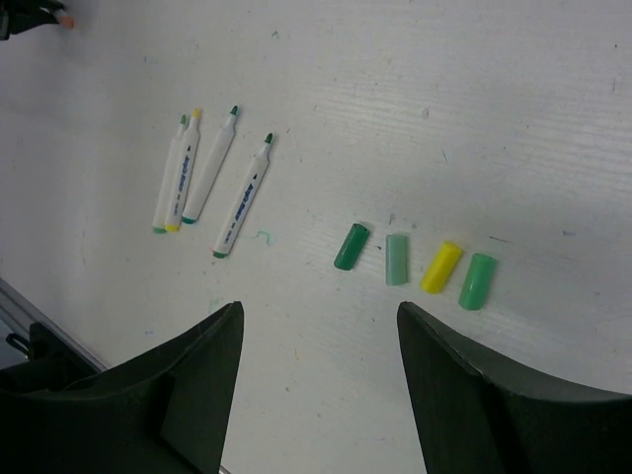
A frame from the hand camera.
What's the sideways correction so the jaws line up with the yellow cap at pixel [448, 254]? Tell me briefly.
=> It comes to 7.1 centimeters to the right.
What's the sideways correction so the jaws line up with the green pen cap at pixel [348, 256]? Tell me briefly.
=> It comes to 1.7 centimeters to the right.
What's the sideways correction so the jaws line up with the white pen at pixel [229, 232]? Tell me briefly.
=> It comes to 7.4 centimeters to the left.
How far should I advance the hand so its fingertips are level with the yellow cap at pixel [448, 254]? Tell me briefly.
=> It's 5.3 centimeters.
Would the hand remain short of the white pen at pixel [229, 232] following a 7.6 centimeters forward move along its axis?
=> yes
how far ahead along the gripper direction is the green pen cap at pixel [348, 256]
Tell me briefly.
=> It's 7.4 centimeters.
